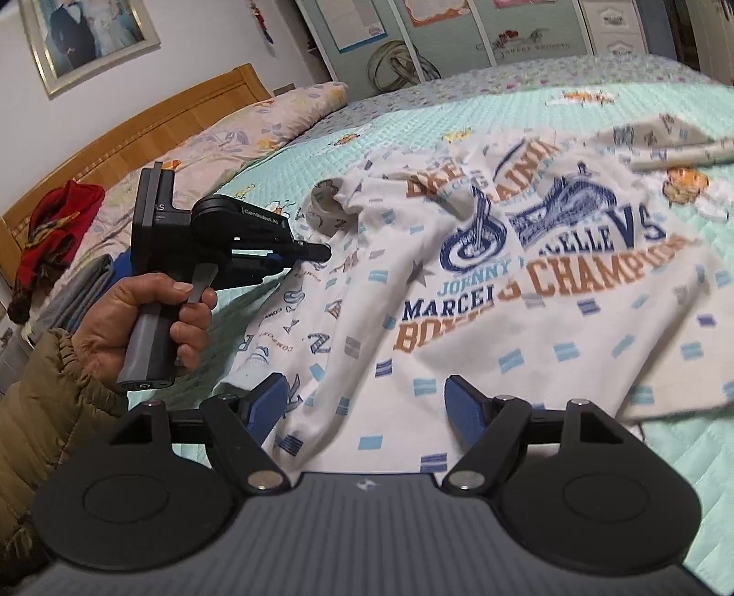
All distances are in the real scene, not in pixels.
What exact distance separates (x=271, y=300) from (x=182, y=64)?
203.3 centimetres

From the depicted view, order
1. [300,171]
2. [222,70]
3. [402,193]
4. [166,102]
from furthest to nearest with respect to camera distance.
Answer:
[222,70] > [166,102] > [300,171] > [402,193]

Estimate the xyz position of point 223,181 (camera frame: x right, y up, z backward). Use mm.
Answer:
(-505, 411, -1063)

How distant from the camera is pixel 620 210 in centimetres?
19.2

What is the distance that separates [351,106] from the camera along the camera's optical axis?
59.15 inches

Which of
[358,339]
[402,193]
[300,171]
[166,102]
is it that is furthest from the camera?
[166,102]

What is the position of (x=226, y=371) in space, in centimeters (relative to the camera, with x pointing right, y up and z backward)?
(-12.1, -6.1, -26.9)

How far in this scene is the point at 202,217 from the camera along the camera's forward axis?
9.55 inches

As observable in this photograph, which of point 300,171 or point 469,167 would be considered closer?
point 469,167

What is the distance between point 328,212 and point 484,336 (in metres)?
0.25

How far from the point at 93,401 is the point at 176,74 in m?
2.05

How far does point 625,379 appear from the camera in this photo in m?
0.11

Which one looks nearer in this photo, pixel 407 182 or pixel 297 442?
pixel 297 442

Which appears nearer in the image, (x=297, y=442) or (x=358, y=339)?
(x=297, y=442)

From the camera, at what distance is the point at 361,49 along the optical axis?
2.08 meters

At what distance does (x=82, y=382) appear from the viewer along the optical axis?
18.0cm

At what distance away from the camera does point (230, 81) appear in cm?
159.2

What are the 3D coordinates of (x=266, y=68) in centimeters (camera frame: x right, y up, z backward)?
(-73.6, 166.6, -197.1)

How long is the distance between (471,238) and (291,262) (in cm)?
17.1

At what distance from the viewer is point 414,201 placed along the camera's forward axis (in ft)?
0.97

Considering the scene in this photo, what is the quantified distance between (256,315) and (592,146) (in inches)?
15.66

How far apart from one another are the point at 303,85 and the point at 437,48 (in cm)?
107.9

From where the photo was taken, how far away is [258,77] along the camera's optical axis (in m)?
1.93
